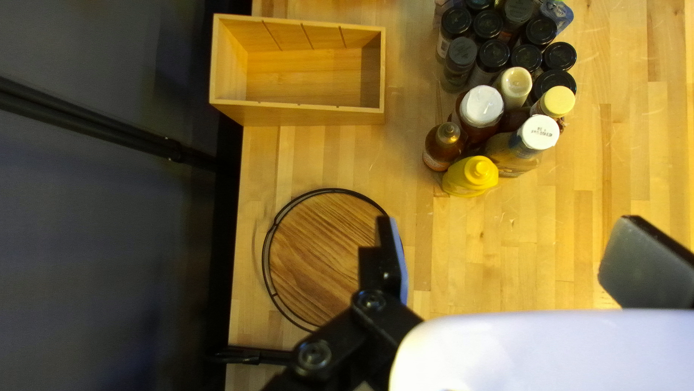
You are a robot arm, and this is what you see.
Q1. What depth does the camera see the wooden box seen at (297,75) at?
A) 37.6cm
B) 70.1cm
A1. B

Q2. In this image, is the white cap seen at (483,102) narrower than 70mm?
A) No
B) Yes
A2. B

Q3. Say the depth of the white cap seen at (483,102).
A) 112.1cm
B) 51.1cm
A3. B

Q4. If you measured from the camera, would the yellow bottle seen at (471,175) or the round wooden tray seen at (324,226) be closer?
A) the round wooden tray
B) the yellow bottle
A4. B

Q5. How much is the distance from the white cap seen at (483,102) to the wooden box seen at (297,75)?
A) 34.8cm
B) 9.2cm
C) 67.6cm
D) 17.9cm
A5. A

